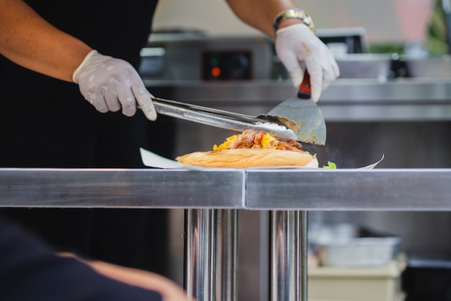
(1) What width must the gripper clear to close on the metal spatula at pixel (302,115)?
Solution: 0.3 feet.
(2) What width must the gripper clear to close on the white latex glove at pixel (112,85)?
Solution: 0.3 feet.
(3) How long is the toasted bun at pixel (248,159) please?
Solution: 0.6 feet.
